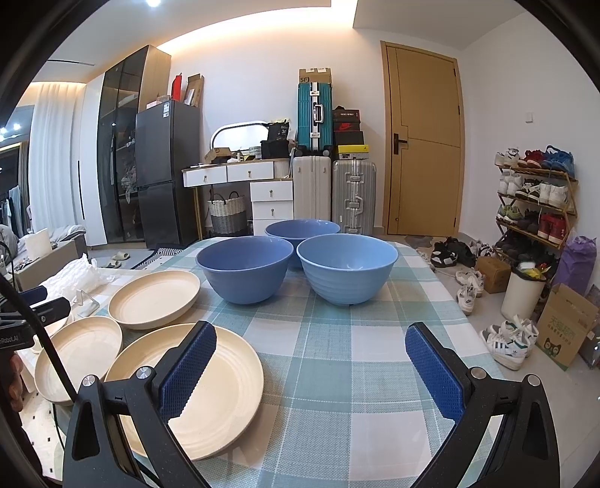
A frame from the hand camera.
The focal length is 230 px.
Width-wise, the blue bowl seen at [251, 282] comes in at 13.2 cm.
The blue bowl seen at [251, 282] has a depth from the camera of 34.1 cm.
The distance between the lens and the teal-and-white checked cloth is 19.5 cm.
